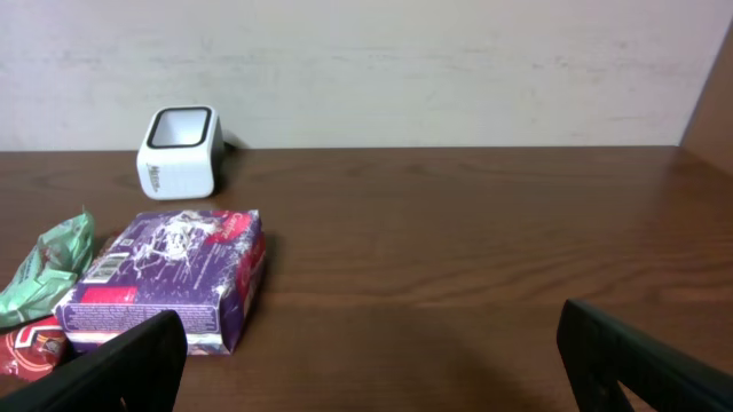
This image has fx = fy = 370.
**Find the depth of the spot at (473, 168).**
Around 55 centimetres.

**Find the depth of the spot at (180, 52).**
Around 54 centimetres.

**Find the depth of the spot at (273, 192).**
Around 49 centimetres.

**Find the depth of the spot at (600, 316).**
Around 8 centimetres.

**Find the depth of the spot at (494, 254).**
Around 38 centimetres.

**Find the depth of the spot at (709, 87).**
Around 58 centimetres.

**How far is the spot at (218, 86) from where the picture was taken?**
About 56 centimetres.

